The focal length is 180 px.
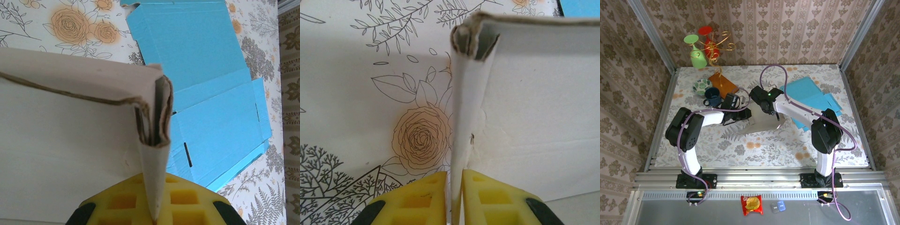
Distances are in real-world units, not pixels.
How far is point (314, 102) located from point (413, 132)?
0.162 ft

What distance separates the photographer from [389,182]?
0.324 feet

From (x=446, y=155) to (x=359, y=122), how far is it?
0.058 meters

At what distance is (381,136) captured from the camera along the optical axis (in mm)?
96

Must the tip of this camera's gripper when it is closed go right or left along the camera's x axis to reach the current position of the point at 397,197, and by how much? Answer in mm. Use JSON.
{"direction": "left", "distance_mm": 22}

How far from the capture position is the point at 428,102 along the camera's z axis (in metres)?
0.114

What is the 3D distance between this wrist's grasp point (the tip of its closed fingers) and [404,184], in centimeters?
3.1

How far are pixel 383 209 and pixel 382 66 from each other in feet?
0.227

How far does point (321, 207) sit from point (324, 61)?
6.5cm

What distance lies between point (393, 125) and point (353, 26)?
5.3cm

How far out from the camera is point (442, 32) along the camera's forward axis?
0.394 feet

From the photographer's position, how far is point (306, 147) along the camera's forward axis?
77 millimetres

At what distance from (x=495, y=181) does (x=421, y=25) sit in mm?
97

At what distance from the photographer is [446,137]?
0.401 feet

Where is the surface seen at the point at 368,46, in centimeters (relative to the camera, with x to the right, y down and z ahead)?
(-4.2, -3.4, 9.3)

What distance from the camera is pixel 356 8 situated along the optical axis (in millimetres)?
89

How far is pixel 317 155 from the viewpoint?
8.0 centimetres

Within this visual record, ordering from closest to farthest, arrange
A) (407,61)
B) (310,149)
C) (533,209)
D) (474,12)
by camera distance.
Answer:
(533,209) → (310,149) → (407,61) → (474,12)

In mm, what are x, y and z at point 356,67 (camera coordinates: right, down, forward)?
(-47, -22, 89)

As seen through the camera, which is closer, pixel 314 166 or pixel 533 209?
pixel 533 209

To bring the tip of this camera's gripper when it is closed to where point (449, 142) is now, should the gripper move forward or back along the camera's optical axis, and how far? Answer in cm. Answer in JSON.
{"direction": "forward", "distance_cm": 3.0}

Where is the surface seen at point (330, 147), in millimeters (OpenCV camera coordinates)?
(-55, 16, 82)

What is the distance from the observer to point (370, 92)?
0.305ft

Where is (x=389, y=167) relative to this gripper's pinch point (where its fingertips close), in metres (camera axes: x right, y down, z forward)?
(-0.036, -0.004, 0.005)

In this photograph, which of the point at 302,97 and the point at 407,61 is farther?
the point at 407,61

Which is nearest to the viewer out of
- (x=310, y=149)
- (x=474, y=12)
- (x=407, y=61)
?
(x=310, y=149)
